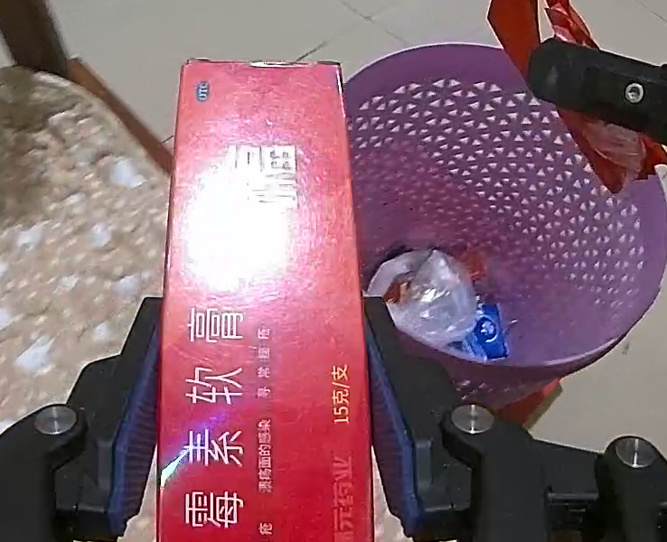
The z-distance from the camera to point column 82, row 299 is 8.8 in.
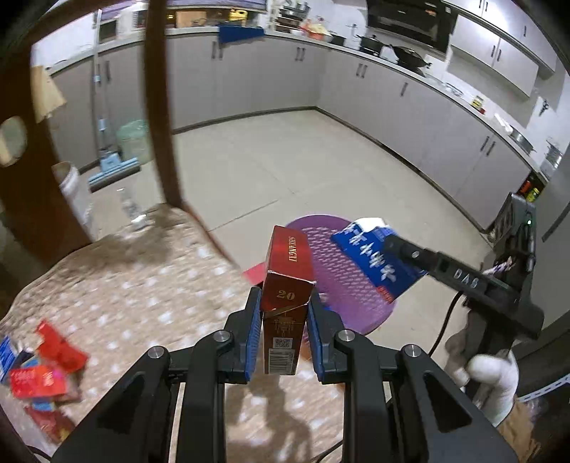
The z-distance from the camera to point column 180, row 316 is 8.5 in.
